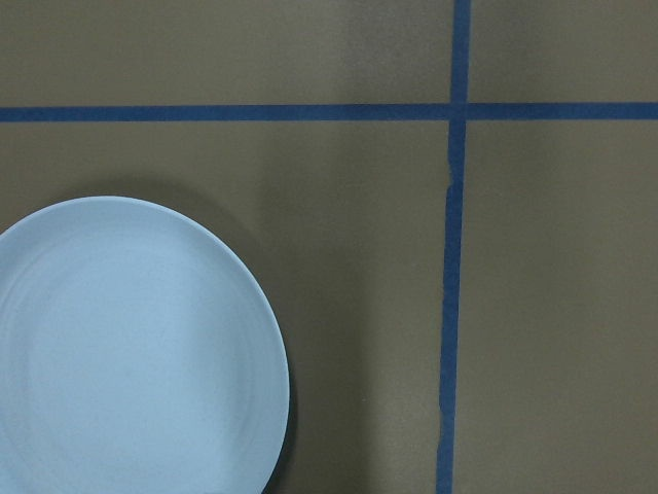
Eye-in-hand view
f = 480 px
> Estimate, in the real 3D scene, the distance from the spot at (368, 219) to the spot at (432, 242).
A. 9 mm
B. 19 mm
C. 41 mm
C
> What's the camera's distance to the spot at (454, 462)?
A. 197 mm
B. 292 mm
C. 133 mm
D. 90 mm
B
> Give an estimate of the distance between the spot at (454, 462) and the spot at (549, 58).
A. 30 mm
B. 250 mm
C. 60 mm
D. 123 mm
B
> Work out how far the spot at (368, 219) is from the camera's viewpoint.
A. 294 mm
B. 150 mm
A
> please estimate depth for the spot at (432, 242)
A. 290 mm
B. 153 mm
A
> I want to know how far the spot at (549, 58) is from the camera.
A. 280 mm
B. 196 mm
A
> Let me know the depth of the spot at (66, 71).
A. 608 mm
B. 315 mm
B
